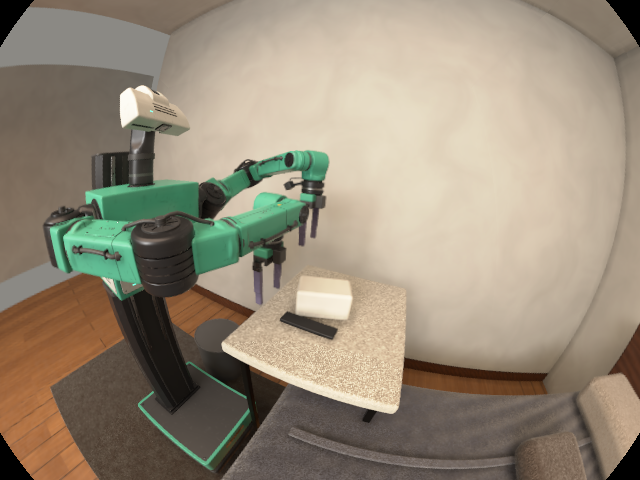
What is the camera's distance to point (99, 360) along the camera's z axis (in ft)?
2.703

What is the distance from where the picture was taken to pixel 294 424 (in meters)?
0.466

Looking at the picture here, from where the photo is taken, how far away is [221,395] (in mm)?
785

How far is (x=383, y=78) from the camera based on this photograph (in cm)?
94.2

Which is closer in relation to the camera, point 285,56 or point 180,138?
point 285,56

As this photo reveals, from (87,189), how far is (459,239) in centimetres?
440.3

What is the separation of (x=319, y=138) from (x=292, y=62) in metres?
0.553

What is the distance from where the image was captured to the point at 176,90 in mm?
1411

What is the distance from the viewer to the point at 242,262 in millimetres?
1578

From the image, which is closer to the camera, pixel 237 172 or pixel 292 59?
pixel 237 172

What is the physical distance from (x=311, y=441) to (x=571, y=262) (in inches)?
66.01

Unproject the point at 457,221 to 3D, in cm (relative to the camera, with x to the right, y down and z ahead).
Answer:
(71.5, -9.6, 101.8)

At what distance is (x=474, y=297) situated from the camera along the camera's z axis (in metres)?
1.073

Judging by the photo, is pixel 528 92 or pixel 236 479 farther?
pixel 528 92

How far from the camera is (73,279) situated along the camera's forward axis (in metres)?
1.436

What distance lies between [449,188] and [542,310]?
1079 mm

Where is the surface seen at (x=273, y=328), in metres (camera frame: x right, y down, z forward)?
(-0.142, 0.269, 0.640)

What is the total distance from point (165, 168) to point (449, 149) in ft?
7.228

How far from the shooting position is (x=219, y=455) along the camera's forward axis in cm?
52.5

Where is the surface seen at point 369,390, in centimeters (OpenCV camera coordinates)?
(12.0, 36.4, 45.2)

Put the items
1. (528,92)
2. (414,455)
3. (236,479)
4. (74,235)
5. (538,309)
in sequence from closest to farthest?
(74,235), (236,479), (414,455), (528,92), (538,309)

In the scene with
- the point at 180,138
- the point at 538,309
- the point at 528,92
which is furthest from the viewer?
the point at 180,138

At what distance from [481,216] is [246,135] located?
1470 millimetres
